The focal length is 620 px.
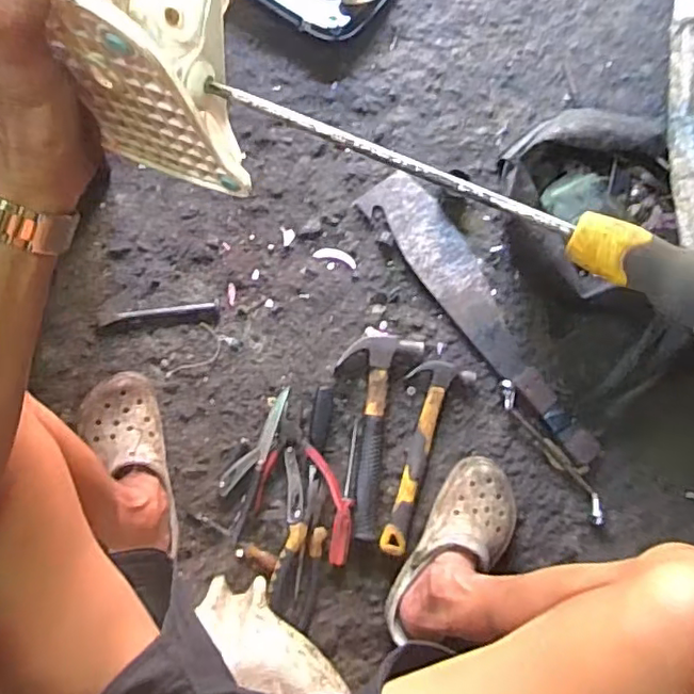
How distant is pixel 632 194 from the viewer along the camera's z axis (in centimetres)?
94.6

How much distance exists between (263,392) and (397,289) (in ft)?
0.85

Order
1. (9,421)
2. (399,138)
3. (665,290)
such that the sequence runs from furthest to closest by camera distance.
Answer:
(399,138) → (9,421) → (665,290)

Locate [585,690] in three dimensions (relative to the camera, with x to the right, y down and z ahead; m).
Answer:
(0.167, 0.239, 0.451)

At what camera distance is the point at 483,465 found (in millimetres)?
883

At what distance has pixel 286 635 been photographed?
71.1cm

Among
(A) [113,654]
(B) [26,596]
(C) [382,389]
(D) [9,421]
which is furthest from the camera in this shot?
(C) [382,389]

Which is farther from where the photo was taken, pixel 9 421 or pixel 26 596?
pixel 26 596

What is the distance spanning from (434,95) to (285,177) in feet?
0.97

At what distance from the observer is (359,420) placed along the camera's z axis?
0.91 metres

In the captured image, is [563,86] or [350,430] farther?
[563,86]

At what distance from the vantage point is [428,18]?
3.374 ft

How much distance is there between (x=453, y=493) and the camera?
87.0 cm

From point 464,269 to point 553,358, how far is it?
19.6 centimetres

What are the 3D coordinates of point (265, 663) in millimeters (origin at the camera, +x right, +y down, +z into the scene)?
(-86, 334, 681)

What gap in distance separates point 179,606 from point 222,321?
16.98 inches

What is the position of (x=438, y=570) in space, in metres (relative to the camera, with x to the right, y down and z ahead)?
(0.114, 0.276, 0.789)

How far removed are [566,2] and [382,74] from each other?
37.5cm

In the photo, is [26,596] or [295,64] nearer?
[26,596]

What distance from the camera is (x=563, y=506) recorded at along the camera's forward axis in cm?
92.5

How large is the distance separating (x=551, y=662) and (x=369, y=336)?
52.8 cm

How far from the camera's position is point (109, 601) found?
0.50 metres

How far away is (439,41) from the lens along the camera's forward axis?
102.7 centimetres
